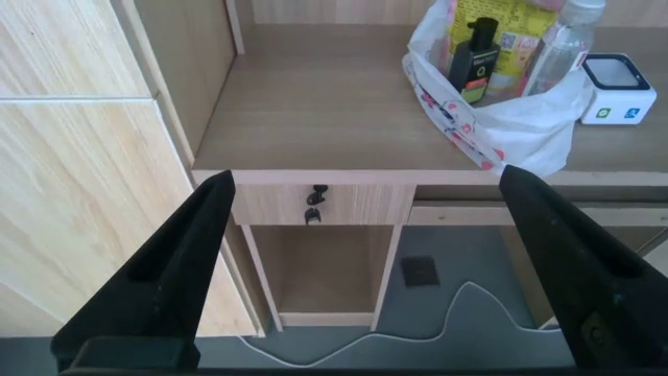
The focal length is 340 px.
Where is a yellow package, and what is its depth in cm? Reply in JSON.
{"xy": [525, 20], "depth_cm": 45.5}
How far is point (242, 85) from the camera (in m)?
0.55
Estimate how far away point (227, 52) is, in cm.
55.9
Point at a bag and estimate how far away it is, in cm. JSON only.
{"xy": [514, 132], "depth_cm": 36.5}
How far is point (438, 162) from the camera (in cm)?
44.5
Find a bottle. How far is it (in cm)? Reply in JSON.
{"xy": [476, 52], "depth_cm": 45.7}
